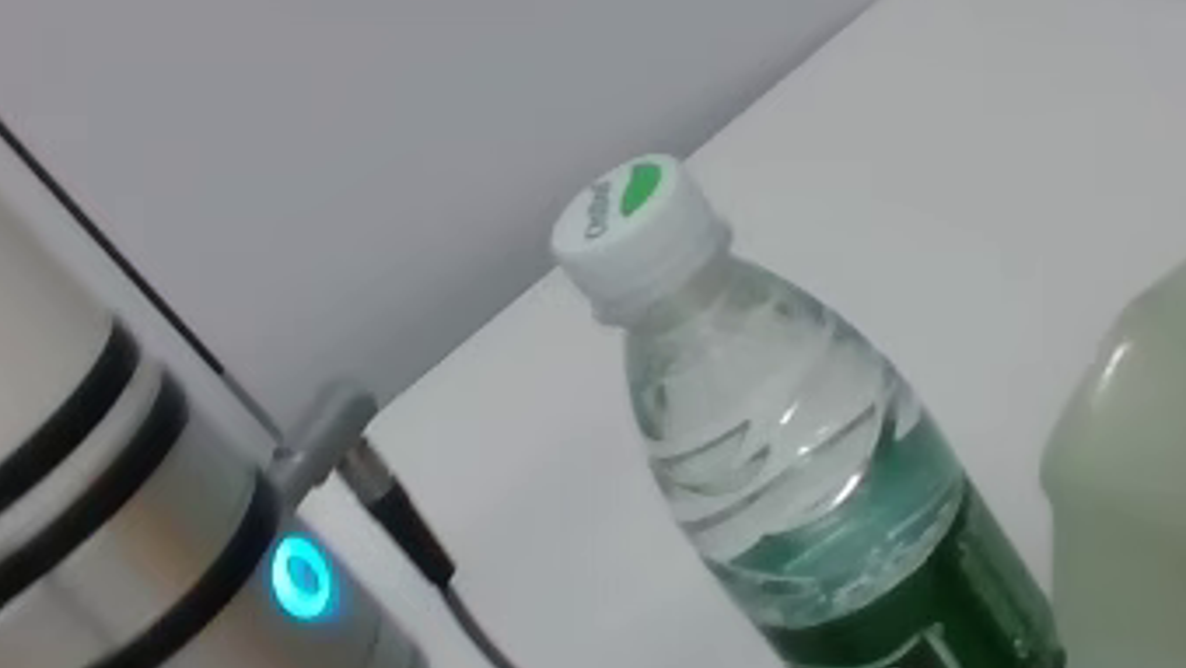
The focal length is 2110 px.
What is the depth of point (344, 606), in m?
0.365
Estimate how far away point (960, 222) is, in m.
0.734
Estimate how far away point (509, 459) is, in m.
0.780
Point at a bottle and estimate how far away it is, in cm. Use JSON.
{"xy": [848, 571], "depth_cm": 44.8}
